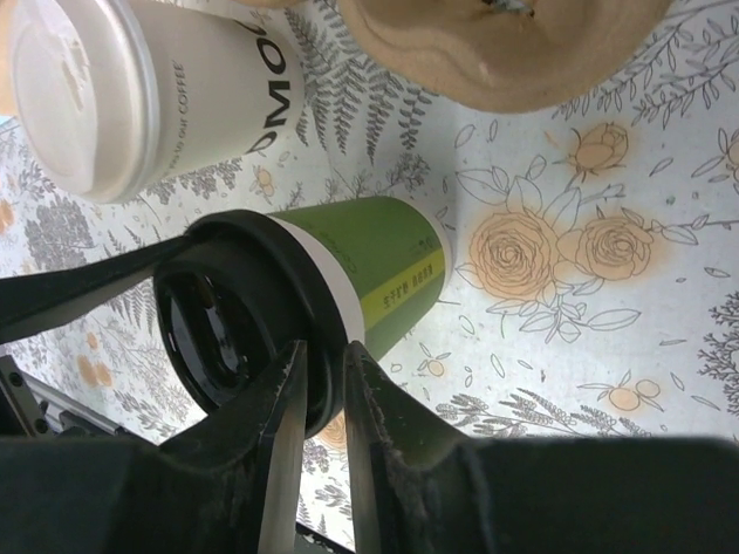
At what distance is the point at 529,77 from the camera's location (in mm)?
158

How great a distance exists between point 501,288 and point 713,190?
0.089m

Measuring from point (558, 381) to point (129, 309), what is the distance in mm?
369

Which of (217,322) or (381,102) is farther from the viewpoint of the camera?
(381,102)

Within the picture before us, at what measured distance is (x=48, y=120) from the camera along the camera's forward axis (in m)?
0.201

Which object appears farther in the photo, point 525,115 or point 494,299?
point 494,299

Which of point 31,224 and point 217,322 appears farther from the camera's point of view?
point 31,224

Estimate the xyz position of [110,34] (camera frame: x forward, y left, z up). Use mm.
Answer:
(170, 91, 85)

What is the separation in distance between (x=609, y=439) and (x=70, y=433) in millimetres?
701

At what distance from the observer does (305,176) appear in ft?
0.943

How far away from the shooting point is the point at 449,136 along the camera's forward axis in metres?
0.235

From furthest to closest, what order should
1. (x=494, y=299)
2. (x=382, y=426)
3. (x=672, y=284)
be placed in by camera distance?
(x=494, y=299) > (x=672, y=284) > (x=382, y=426)

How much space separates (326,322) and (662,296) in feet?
0.452

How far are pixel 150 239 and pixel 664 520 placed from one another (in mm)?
413

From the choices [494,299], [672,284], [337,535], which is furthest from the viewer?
[337,535]

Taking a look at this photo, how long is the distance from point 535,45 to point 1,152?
55.8 cm

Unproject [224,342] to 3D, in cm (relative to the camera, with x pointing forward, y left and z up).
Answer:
(17.4, 5.1, -2.3)

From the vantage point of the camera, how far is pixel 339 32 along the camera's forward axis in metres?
0.249

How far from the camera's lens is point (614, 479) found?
33 mm

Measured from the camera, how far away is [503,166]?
226 millimetres

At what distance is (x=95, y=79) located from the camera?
16.7 centimetres

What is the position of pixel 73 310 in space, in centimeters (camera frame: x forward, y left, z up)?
(16.0, 9.9, -1.1)

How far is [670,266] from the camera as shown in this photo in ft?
0.664
